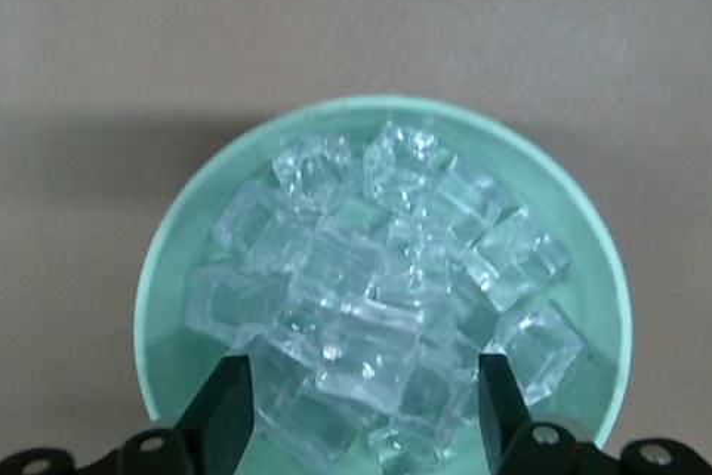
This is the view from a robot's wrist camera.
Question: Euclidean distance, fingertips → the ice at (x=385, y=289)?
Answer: About 2.7cm

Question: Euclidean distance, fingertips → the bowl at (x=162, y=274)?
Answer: About 6.4cm

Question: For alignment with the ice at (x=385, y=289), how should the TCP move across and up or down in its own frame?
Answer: Right 0.6cm, up 2.2cm

